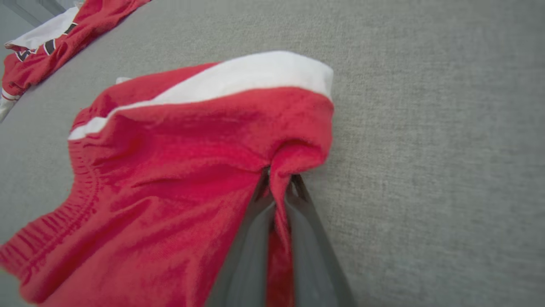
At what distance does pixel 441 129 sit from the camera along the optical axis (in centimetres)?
9.6

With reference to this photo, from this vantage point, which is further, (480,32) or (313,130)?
(480,32)

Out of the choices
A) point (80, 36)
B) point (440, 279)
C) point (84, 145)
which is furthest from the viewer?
point (80, 36)

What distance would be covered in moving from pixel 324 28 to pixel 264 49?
0.147 ft

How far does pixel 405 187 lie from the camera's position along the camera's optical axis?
9.1 centimetres

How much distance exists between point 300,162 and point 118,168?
11.2 cm

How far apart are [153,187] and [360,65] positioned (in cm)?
14.0

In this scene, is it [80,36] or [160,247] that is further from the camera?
[80,36]

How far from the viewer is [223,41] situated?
0.179 metres

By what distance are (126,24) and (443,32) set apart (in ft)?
1.196

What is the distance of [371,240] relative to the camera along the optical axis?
0.087 metres

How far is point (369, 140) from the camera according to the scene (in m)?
0.104

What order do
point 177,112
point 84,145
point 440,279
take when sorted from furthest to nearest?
1. point 84,145
2. point 177,112
3. point 440,279

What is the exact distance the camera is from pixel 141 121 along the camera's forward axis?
4.23 inches

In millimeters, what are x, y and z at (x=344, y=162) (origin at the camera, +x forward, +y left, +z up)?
(103, -36, -5)

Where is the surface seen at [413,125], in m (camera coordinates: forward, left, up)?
(0.100, -0.068, 0.013)

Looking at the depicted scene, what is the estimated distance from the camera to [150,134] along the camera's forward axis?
0.113 m

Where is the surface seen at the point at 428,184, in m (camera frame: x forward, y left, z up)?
(0.089, -0.067, -0.014)

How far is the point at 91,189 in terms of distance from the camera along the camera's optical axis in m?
0.126

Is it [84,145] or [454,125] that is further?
[84,145]

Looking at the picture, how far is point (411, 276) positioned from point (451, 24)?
140 mm

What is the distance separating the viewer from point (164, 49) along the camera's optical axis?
0.207m

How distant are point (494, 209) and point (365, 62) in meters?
0.094
